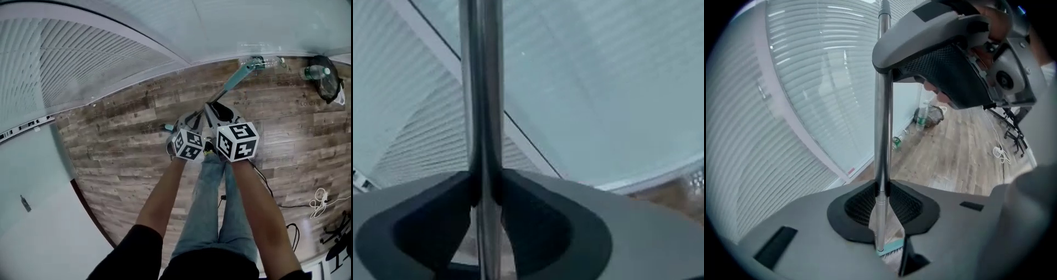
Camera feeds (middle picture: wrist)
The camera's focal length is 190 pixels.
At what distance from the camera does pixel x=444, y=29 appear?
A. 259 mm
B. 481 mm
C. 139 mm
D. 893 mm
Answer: A
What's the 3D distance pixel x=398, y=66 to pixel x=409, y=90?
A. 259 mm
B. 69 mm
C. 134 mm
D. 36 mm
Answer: B
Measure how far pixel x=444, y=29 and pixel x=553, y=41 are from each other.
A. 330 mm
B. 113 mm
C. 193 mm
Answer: C
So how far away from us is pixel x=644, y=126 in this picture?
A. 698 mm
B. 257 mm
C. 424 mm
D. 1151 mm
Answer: C
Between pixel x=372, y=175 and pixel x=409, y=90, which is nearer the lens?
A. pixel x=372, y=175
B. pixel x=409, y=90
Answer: B
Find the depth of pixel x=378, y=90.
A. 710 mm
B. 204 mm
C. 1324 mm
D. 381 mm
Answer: D
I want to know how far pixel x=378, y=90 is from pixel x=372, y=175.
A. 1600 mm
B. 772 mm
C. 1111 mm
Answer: B
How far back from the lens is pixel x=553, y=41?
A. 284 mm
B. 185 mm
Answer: A
